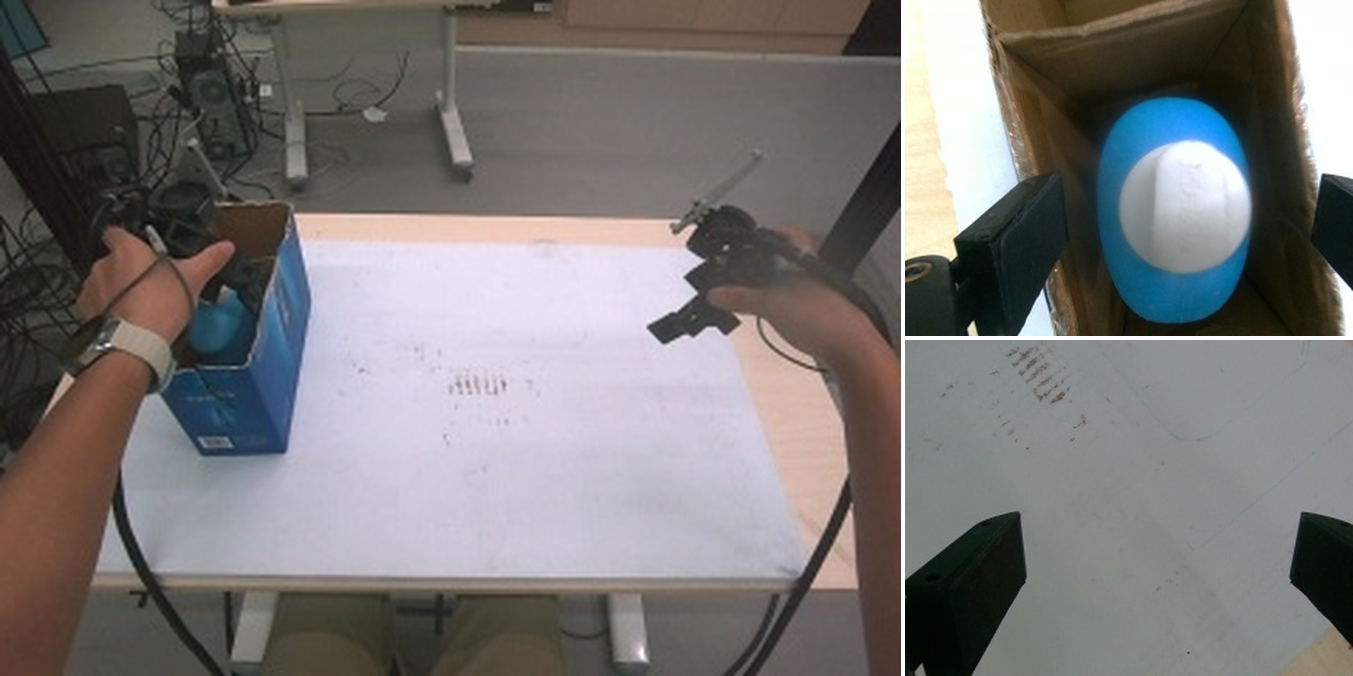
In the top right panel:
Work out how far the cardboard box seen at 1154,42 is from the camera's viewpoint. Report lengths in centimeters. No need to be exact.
Roughly 13 centimeters from the viewpoint.
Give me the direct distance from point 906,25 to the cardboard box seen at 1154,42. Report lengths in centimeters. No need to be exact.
Straight line: 26 centimeters.
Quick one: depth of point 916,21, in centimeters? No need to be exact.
29 centimeters or so.
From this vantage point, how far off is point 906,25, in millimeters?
287 millimeters.
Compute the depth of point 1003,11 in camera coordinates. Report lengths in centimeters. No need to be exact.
About 12 centimeters from the camera.
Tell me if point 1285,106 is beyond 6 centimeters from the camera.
yes
